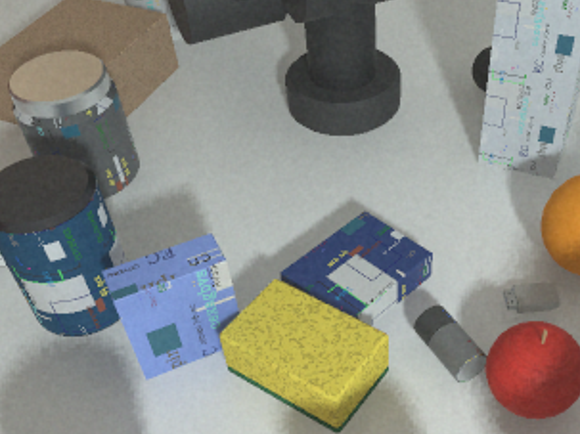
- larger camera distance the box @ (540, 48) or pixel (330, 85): pixel (330, 85)
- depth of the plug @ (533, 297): 51.6 centimetres
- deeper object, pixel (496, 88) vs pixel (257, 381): pixel (496, 88)
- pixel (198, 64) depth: 79.9 centimetres
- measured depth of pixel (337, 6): 61.9 centimetres
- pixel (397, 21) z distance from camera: 82.9 centimetres
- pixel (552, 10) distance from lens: 53.2 centimetres
